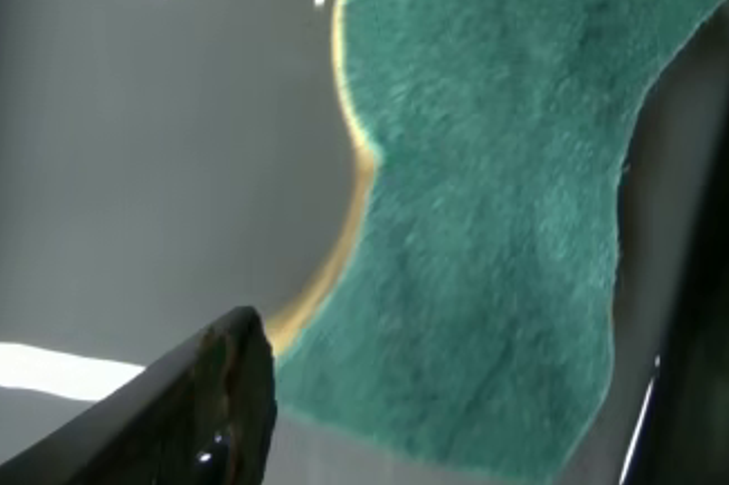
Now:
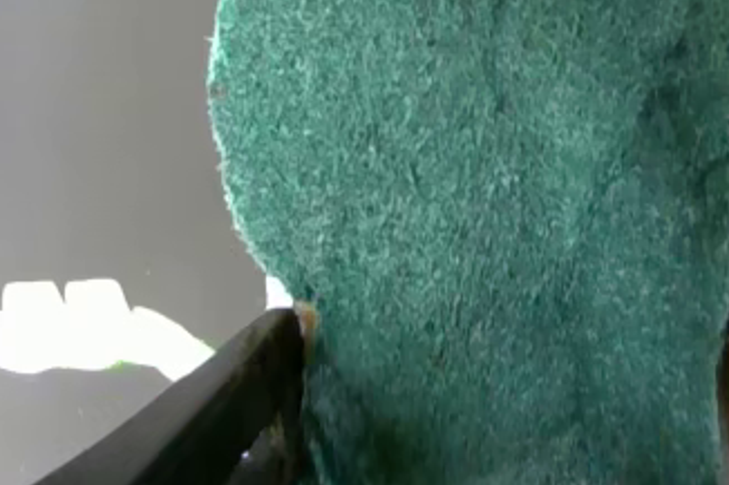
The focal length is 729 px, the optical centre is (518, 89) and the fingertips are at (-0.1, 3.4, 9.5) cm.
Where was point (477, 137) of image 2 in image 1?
[490, 48]
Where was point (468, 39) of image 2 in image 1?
out of view
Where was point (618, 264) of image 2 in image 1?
[564, 130]
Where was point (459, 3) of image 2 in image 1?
out of view
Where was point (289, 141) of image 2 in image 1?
[388, 40]
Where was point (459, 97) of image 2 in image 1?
[482, 23]
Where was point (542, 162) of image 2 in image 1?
[525, 65]
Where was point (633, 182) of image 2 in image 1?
[575, 80]
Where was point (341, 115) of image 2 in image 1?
[419, 26]
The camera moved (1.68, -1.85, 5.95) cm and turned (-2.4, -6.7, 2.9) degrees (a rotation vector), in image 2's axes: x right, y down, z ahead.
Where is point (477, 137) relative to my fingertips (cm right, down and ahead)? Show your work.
Same point in image 1: (490, 48)
Lens distortion: small
With the camera's turn undone = (490, 48) rotated by (2.4, 6.7, -2.9) degrees = (573, 16)
Disparity in y = 16 - 137 = -121 px
Pixels from centre = 16 - 89 = -73 px
Depth = (focal length * move down - pixels from centre * move ahead) / disparity = (729 * (-1.85) - (-73) * 5.95) / (-121) = (-1348.65 - (-434.35)) / (-121) = -914.3 / (-121) = 7.6 cm
Right of the camera = (x - centre x) * depth / focal length = (477 - 518) * 7.6 / 729 = -0.4 cm
Down from the camera = (y - centre y) * depth / focal length = (137 - 89) * 7.6 / 729 = 0.5 cm
From the fingertips = (right, down, depth) - fingertips = (-0.4, 0.5, 7.6) - (-0.1, 3.4, 9.5) = (-0.3, -2.9, -1.9) cm
Between the fingers? no
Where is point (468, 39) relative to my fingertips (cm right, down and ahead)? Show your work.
Same point in image 1: out of view, so can't triangulate
Depth: about 7.8 cm
Right of the camera = (x - centre x) * depth / focal length = (468 - 518) * 7.8 / 729 = -0.5 cm
Down from the camera = (y - centre y) * depth / focal length = (39 - 89) * 7.8 / 729 = -0.5 cm
From the fingertips = (right, down, depth) - fingertips = (-0.5, -0.5, 7.8) - (-0.1, 3.4, 9.5) = (-0.4, -3.9, -1.7) cm
Between the fingers? no
